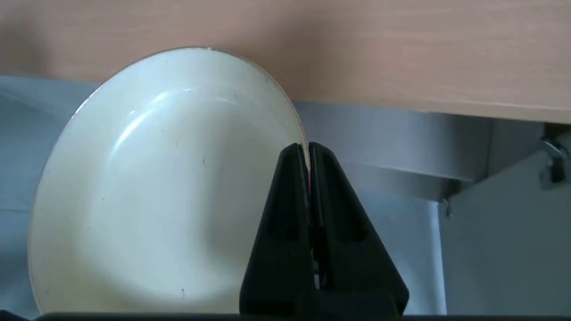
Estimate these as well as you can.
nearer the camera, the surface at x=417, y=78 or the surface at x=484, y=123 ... the surface at x=417, y=78
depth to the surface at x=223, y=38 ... 245 mm
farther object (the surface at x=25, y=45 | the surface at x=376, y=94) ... the surface at x=25, y=45
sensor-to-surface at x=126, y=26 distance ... 287 mm
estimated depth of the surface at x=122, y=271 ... 168 mm
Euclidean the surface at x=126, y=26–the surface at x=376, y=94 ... 253 mm
